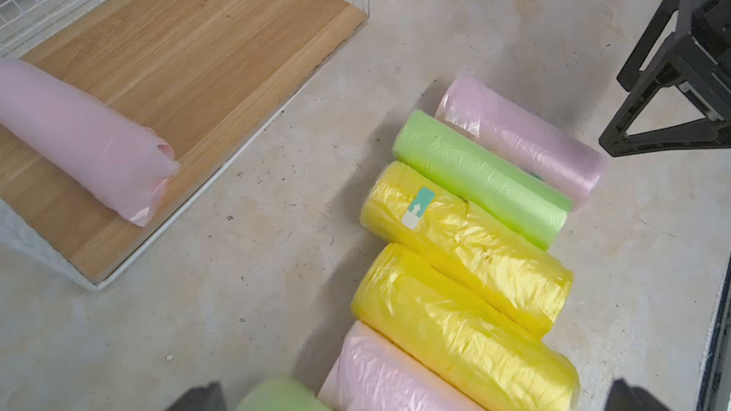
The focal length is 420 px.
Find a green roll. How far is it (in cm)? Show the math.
Pixel: (433, 148)
Edges: (402, 128), (562, 227)
Size in pixels = √((562 - 402)² + (227 - 128)²) = 188 px
Real size ≈ 12.3 cm
Depth = focal length · real size / size in pixels = 420 · 12.3 / 188 = 27.5 cm
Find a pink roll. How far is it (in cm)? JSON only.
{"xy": [111, 153], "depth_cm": 25.7}
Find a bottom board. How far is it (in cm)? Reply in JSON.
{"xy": [199, 49], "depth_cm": 35.2}
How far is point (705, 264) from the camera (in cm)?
32.6
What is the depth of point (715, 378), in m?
0.289
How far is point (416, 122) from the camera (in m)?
0.299
